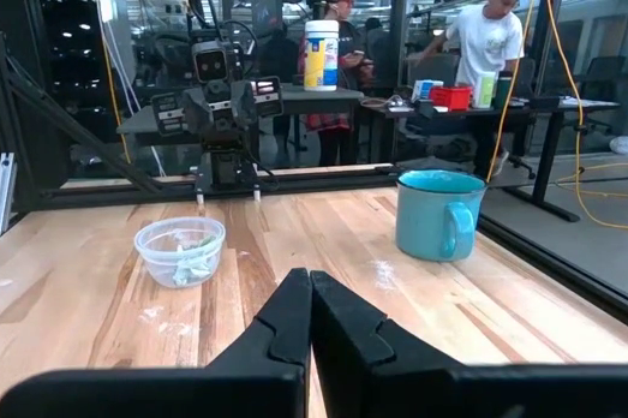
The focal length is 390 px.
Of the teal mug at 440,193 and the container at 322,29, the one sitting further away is the container.
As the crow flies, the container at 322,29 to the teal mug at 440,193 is 996 millimetres.
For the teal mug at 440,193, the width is 95 millimetres.
